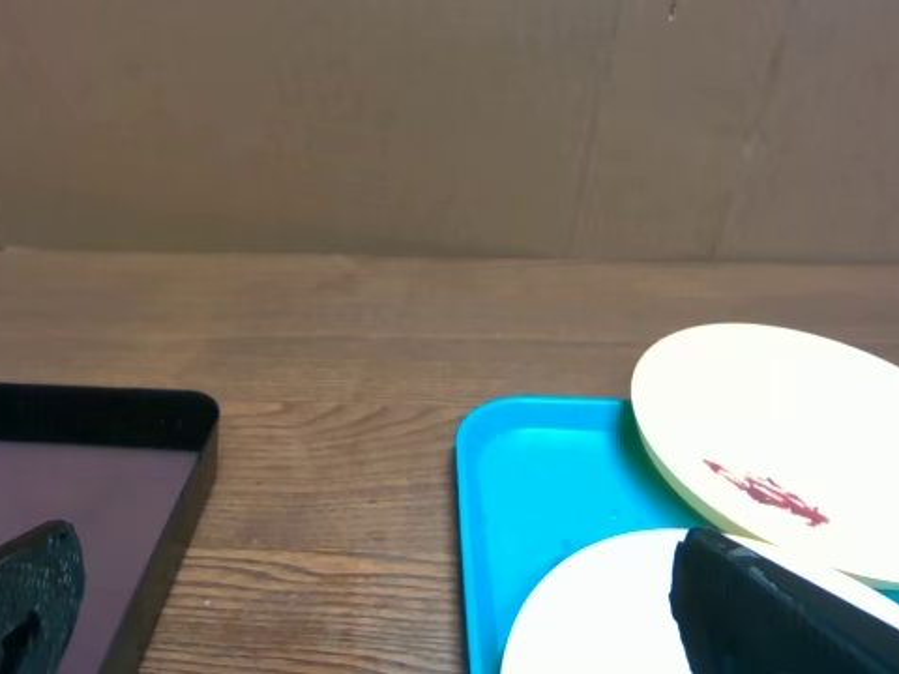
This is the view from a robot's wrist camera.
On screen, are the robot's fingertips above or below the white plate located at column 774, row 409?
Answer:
below
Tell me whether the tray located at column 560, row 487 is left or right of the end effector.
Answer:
right
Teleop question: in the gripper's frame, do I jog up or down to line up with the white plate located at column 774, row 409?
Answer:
down
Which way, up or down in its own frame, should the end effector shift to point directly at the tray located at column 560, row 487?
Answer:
down
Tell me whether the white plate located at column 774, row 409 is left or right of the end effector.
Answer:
right
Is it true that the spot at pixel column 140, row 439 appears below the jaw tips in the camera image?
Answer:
no
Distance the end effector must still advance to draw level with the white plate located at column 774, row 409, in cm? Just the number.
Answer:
24.8
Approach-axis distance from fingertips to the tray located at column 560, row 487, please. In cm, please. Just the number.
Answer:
19.4
